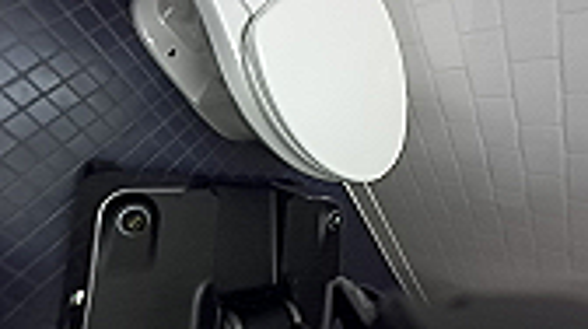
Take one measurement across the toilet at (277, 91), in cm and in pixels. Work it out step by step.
Physical size ≈ 56.5 cm
Endpoints: (183, 91), (404, 91)
Apparent size = 404 − 183 = 221 px
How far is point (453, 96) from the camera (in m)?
0.748
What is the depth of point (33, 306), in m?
0.715
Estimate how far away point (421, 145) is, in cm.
93.2
